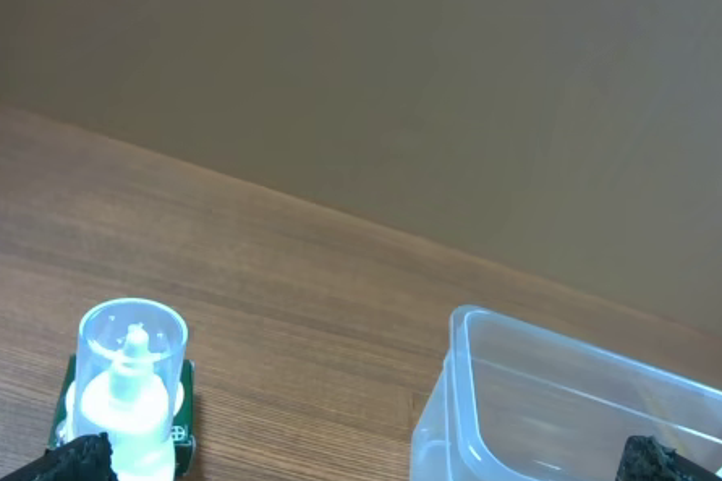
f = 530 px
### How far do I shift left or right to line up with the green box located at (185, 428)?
Left by 9.1 cm.

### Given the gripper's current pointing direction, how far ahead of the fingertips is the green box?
Approx. 13.2 cm.

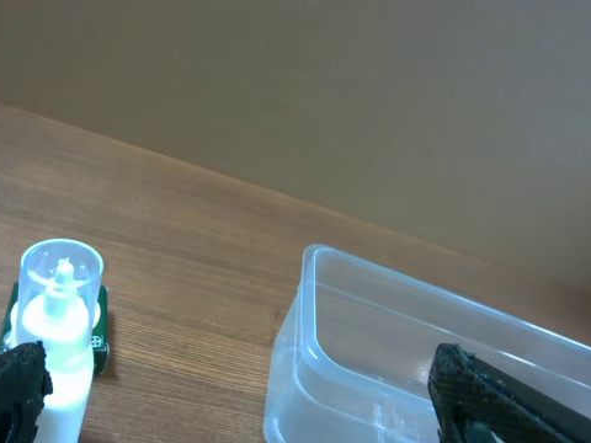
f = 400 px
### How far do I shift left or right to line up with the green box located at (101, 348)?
Left by 9.0 cm.

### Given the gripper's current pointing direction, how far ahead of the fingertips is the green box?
Approx. 12.6 cm.

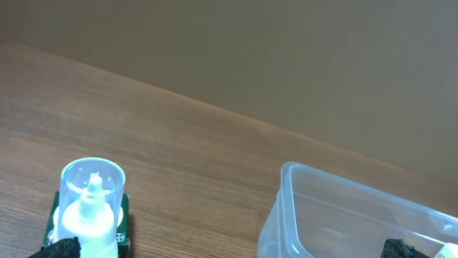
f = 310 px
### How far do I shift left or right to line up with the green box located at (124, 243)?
Left by 9.0 cm.

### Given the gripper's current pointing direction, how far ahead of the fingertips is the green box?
Approx. 12.6 cm.

